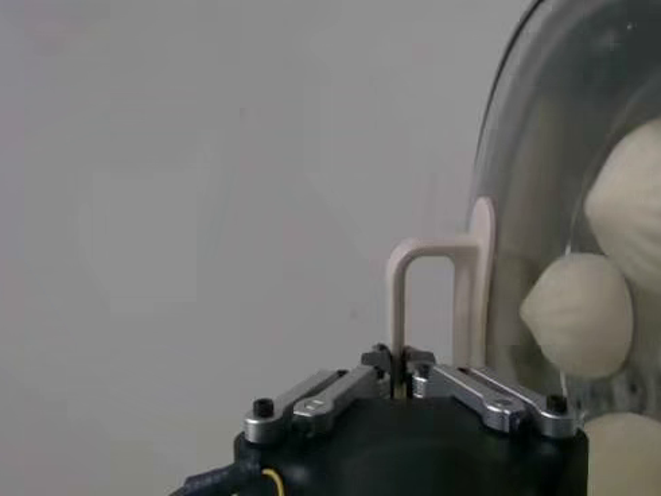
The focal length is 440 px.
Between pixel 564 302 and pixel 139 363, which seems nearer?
pixel 564 302

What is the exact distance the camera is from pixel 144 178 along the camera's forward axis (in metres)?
0.528

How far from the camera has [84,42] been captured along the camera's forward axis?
0.520m

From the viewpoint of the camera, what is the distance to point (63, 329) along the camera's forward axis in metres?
0.560

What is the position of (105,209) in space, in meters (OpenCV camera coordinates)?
(-0.259, -0.044, 0.538)

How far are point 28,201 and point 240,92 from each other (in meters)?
0.281

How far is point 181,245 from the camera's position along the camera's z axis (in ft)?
1.740

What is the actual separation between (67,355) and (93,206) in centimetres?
18.4

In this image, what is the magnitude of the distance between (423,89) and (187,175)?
282 mm

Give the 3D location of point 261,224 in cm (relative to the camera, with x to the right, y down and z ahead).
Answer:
(-7.7, -2.7, 51.5)

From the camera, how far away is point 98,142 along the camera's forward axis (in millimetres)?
531

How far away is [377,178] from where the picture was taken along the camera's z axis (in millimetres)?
498

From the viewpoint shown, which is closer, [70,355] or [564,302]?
[564,302]

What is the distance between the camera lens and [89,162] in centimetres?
53.4

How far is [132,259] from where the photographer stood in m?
0.540

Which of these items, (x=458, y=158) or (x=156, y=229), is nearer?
(x=458, y=158)

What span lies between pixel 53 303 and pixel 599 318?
58.1 cm

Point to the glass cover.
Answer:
(560,162)
